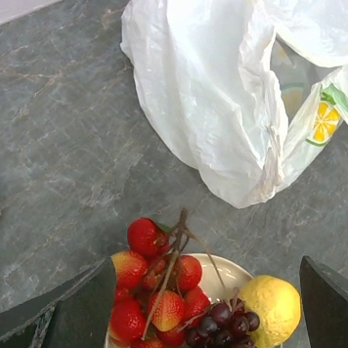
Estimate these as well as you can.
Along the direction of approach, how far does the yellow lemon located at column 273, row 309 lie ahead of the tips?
Still 106 millimeters.
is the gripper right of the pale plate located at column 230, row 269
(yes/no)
No.
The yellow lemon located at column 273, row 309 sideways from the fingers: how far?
68 millimeters right.
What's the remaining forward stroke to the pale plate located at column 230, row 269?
Something like 177 millimeters.
